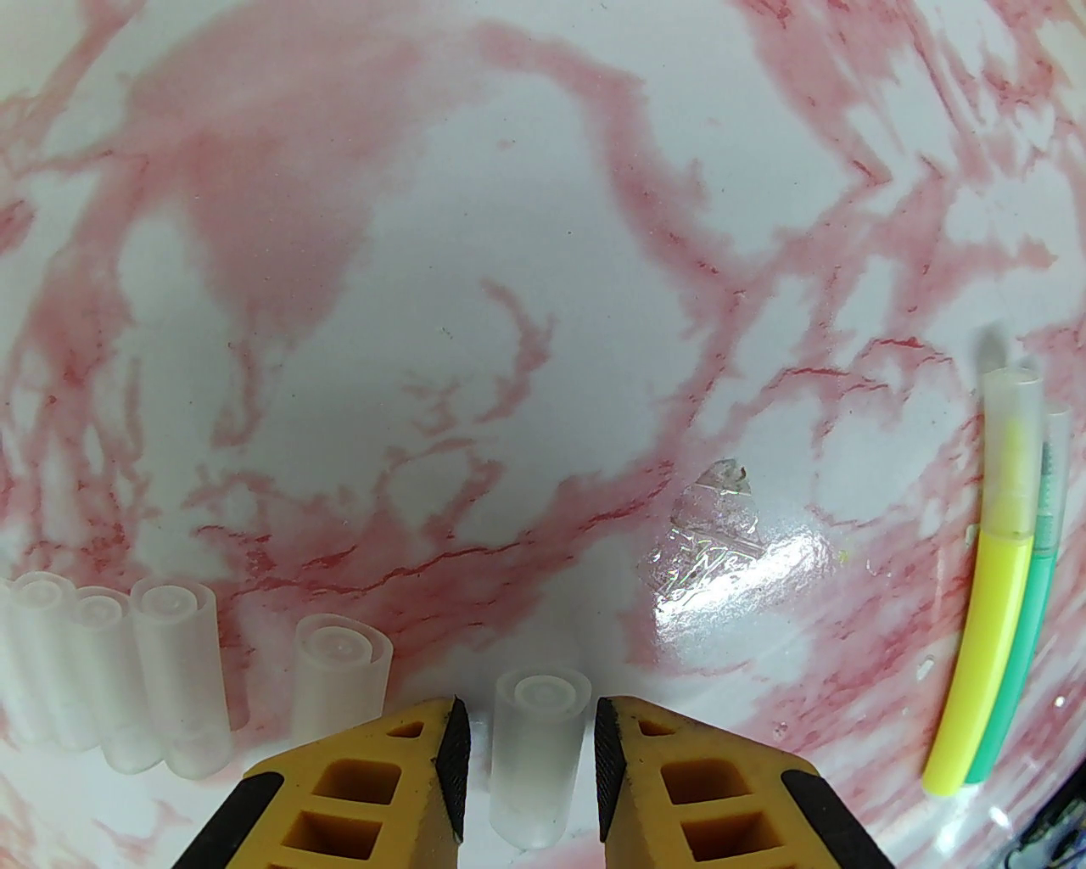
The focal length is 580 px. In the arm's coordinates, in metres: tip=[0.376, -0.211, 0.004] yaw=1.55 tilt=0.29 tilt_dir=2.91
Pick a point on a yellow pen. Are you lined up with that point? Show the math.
Yellow pen: at (988, 644)
Going straight down, the gripper lands at: (497, 703)
Gap right in the image ~ 0.118 m
Gap up in the image ~ -0.005 m, ignoring height (the point only appears above the landing spot because of the viewpoint)
Image right, in the arm's axes = (cos(yaw), sin(yaw)) = (cos(1.55), sin(1.55)) = (0.021, 1.000)
Image up, in the arm's axes = (-sin(yaw), cos(yaw)) = (-1.000, 0.021)
Move = gap right * image right + gap up * image up = 0.118 * (0.021, 1.000) + (-0.005) * (-1.000, 0.021) = (0.007, 0.118) m
Goal = tip + move = (0.376, -0.211) + (0.007, 0.118) = (0.383, -0.093) m
Length of the move = sqrt(0.007**2 + 0.118**2) = 0.118 m
Lined up (within 0.02 m)? 0.118 >= 0.02, so no
